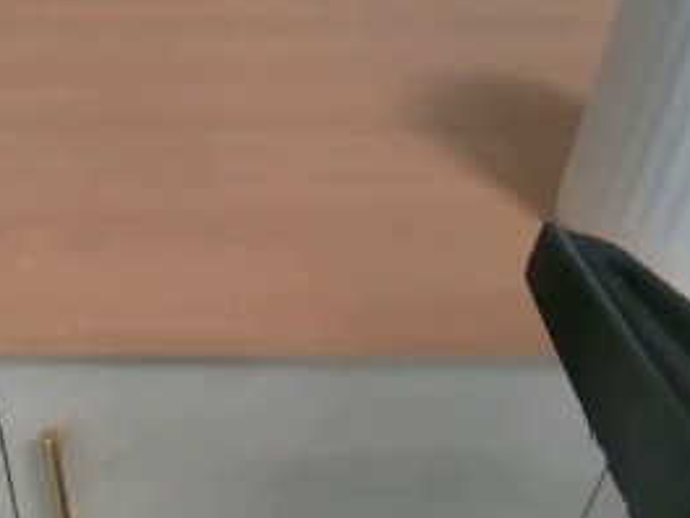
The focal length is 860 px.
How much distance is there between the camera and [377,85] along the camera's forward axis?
2.541 ft

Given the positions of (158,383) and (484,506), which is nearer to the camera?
(158,383)

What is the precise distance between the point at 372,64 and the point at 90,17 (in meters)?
0.296

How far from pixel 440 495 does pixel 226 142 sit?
302mm

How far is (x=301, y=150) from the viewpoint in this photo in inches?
26.01

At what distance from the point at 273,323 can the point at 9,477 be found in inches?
8.19

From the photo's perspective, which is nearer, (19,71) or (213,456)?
(213,456)

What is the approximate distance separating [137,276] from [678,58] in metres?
0.320

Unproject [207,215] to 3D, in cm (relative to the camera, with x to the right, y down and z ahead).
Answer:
(-9.4, -2.9, 57.2)

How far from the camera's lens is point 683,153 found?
519 millimetres

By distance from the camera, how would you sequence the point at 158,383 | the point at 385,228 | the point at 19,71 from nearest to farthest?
the point at 158,383
the point at 385,228
the point at 19,71

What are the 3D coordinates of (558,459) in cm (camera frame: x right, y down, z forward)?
(13.4, 13.1, 59.1)

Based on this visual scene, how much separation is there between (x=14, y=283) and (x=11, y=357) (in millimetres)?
58

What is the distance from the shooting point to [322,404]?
51.7cm

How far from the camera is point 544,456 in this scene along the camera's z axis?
1.925ft

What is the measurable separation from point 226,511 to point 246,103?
0.337 metres

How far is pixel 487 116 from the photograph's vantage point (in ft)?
2.432

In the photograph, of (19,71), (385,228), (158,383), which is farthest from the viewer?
(19,71)

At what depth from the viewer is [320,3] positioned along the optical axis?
3.086 ft

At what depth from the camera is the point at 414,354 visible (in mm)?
491

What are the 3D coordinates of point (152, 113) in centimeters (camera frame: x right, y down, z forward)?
(-15.8, -12.0, 68.8)

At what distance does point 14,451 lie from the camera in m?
0.505

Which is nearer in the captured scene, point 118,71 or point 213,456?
point 213,456
